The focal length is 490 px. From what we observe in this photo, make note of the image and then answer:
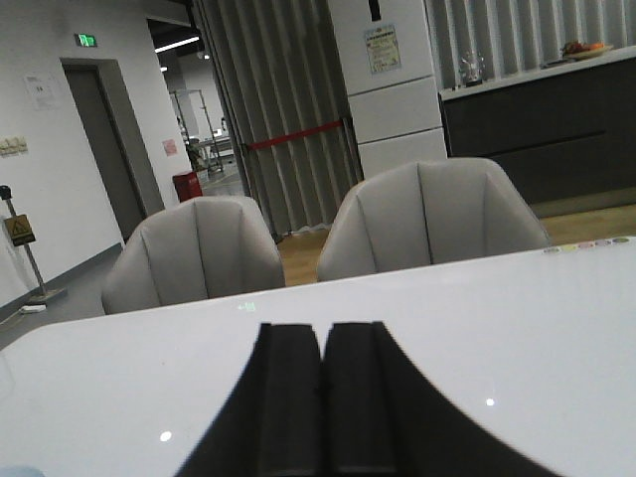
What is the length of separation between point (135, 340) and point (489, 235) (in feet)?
2.38

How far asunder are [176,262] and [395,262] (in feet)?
1.98

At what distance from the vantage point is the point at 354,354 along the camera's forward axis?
10.5 cm

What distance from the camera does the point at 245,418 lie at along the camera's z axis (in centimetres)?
8.5

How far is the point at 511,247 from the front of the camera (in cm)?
96.8

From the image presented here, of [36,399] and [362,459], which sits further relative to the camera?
[36,399]

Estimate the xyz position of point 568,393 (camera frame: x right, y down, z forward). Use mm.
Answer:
(268, 175, 520)

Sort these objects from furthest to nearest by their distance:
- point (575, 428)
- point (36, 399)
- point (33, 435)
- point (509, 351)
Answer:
point (36, 399), point (33, 435), point (509, 351), point (575, 428)

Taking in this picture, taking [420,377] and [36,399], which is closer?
[420,377]

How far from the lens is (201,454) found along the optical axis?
77 millimetres

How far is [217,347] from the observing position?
2.673ft

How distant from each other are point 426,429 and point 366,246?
1.02 meters

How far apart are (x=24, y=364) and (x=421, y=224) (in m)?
0.85

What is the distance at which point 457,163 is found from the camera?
3.546 ft

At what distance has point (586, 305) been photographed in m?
0.68

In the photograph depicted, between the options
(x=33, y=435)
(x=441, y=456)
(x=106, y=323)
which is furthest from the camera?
(x=106, y=323)

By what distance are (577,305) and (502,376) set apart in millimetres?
197

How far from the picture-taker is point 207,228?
52.27 inches

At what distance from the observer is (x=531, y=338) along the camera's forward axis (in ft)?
2.08

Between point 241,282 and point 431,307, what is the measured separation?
0.63 meters

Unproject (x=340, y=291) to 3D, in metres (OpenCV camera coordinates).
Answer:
(0.048, 0.122, 0.920)

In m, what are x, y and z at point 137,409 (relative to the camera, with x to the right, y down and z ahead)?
(-0.246, 0.254, 0.684)

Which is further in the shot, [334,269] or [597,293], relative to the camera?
[334,269]
